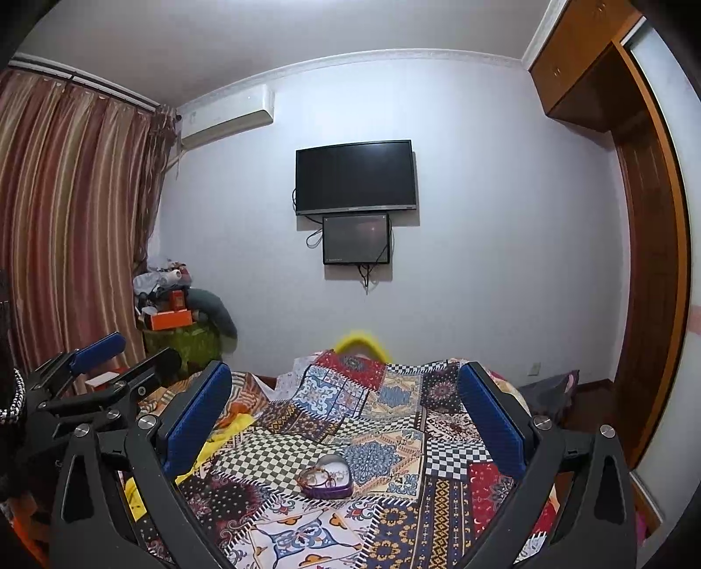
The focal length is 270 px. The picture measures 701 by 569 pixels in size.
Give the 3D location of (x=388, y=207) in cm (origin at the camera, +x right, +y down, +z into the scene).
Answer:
(27.2, -47.5, 149.8)

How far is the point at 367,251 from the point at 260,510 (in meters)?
1.39

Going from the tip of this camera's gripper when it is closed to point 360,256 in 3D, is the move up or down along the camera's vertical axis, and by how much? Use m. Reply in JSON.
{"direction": "up", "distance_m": 0.229}

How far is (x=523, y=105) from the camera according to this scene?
1.25 m

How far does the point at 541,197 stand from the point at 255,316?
2108 millimetres

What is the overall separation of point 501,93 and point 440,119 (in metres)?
0.57

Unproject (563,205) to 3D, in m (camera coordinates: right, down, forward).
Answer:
(1.475, -0.556, 1.284)

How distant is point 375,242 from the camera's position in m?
1.53

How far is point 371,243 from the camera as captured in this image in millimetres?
1539

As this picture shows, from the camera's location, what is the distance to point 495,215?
1.42 metres

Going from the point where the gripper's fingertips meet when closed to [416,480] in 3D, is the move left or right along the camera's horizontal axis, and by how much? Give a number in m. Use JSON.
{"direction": "right", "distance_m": 0.131}

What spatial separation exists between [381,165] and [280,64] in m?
1.26

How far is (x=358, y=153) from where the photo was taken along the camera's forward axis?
1.50 metres

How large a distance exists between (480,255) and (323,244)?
955 mm

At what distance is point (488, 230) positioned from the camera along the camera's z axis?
4.723ft

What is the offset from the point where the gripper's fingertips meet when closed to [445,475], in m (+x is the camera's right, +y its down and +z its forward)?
(0.189, 0.306, 0.254)

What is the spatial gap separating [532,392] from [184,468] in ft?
5.91

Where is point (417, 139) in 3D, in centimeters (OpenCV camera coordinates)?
(47.9, -94.6, 147.3)

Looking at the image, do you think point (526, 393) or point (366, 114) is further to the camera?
point (366, 114)

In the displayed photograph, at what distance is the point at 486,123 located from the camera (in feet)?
4.43

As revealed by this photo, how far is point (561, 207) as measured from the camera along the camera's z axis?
1.29 m

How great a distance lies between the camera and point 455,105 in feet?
4.52

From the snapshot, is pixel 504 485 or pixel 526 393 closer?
pixel 504 485

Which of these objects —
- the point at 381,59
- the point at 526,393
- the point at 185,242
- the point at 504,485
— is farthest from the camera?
the point at 185,242

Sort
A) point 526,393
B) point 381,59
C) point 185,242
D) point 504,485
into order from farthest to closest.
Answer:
point 185,242 > point 381,59 > point 526,393 > point 504,485

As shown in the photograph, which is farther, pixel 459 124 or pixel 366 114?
pixel 366 114

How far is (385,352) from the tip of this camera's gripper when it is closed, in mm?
1593
